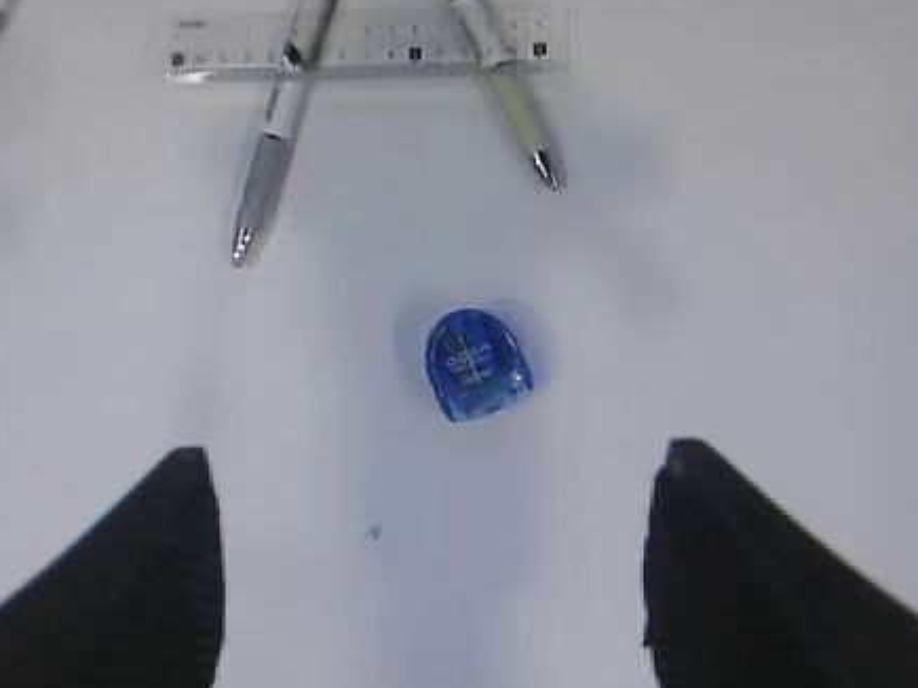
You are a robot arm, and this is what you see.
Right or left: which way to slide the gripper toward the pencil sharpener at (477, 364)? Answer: Right, that's it.
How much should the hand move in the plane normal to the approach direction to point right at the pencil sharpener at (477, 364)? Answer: The gripper should go 2.3 centimetres to the right and 12.3 centimetres down.
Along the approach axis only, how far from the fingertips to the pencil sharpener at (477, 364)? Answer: Around 23.3 centimetres to go.
